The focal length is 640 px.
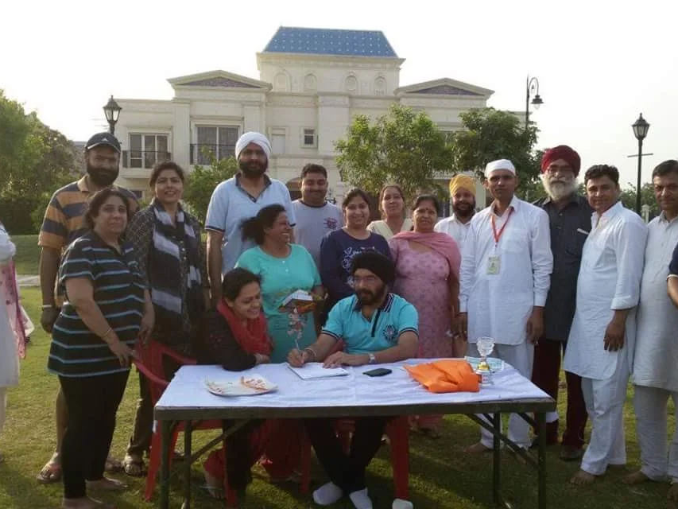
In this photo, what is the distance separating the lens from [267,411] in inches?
126

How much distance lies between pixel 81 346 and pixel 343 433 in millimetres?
1876

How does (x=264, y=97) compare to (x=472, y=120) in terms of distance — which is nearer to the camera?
(x=472, y=120)

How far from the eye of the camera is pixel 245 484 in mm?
4145

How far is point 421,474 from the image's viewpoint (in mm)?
4544

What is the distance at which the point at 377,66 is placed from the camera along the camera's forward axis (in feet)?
131

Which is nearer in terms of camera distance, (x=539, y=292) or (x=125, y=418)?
(x=539, y=292)

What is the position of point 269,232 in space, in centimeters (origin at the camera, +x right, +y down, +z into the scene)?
(-48, -15, 454)

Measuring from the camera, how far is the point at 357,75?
39.7 m

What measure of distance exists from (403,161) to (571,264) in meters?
20.3

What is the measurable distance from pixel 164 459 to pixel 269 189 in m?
2.35

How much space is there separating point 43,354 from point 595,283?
7.19 meters

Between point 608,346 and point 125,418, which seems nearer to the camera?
point 608,346

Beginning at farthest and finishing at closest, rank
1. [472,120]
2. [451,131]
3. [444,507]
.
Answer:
[451,131] → [472,120] → [444,507]

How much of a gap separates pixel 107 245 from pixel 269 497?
190cm

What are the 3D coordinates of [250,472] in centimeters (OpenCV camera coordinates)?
(-59, 146, 435)

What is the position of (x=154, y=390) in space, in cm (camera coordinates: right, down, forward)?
(-119, 88, 422)

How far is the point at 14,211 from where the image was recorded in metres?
31.1

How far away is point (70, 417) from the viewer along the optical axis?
3796mm

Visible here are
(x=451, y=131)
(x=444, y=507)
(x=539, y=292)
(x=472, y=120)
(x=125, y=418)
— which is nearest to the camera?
(x=444, y=507)

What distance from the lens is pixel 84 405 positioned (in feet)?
12.4

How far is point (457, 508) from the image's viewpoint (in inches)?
158

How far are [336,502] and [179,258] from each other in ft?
6.25
